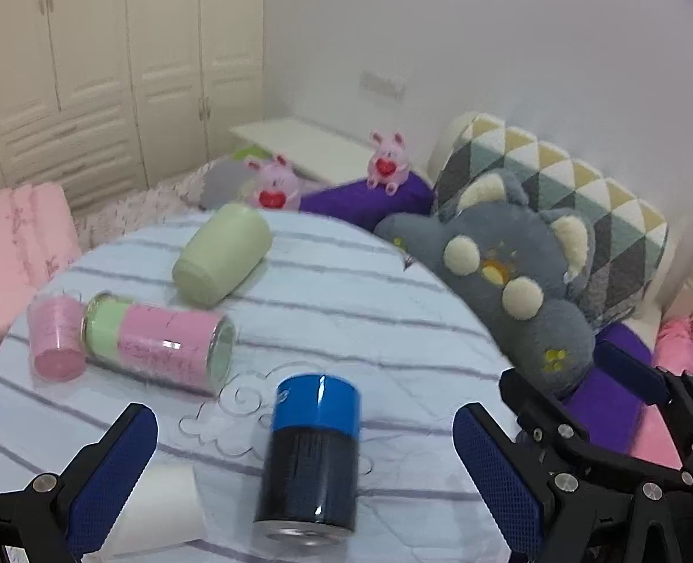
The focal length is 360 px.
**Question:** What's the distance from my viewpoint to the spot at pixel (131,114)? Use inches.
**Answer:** about 58.3 in

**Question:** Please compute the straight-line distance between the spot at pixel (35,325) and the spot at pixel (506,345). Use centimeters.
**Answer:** about 86.2 cm

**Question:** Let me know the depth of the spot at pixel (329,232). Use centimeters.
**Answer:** about 49.5 cm

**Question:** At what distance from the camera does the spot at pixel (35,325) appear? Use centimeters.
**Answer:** about 24.1 cm

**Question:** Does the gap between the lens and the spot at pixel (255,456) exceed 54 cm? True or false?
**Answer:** false

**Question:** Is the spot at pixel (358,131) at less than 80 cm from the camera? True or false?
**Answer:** false

